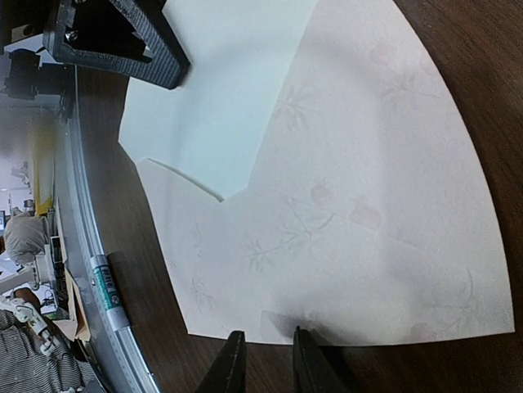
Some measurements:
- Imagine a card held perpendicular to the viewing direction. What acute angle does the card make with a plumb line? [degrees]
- around 48 degrees
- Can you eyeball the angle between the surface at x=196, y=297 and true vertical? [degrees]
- around 89 degrees
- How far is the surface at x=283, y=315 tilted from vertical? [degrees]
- around 90 degrees
